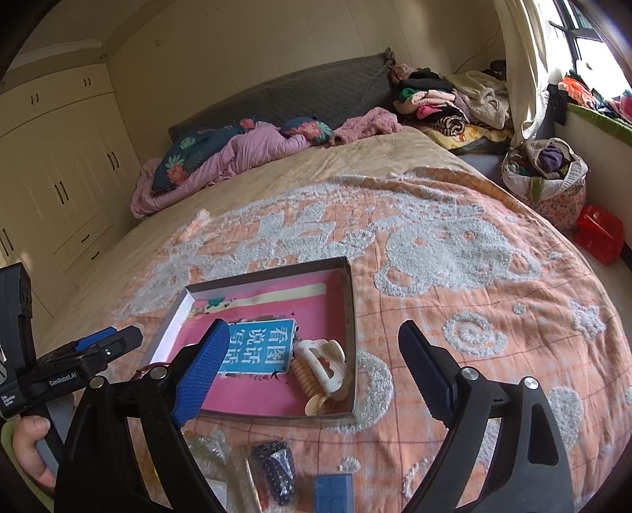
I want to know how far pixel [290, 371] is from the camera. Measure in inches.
10.1 in
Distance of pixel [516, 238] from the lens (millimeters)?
294 mm
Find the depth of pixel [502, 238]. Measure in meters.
0.306 m
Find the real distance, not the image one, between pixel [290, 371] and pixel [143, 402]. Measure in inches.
8.6 in
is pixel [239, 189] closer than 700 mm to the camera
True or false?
False
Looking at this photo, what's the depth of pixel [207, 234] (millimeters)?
677 mm
